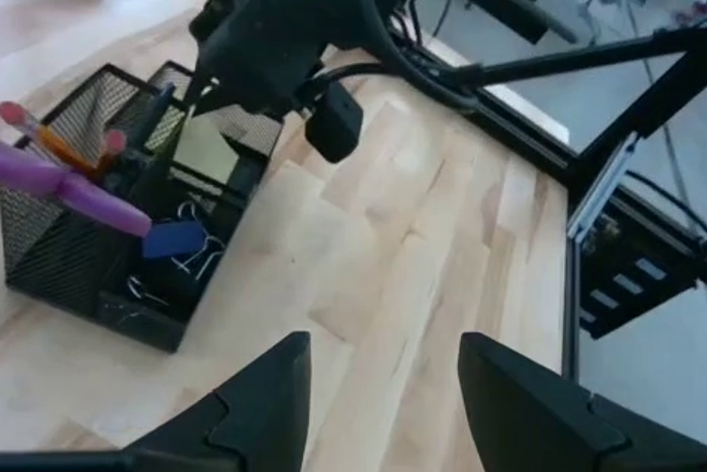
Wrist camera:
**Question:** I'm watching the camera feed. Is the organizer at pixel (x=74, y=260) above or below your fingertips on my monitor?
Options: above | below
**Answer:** above

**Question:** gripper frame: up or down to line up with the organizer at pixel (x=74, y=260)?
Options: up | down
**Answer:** down

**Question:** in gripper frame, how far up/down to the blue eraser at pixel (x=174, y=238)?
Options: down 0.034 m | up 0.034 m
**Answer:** down 0.034 m

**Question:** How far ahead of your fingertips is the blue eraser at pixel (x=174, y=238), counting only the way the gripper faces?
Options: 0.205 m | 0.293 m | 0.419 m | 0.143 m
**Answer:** 0.205 m

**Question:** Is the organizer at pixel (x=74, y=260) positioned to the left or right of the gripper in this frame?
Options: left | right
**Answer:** left

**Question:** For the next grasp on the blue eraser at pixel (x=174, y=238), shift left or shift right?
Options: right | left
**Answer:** left

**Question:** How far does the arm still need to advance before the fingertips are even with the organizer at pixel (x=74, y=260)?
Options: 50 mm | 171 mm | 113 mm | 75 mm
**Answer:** 171 mm

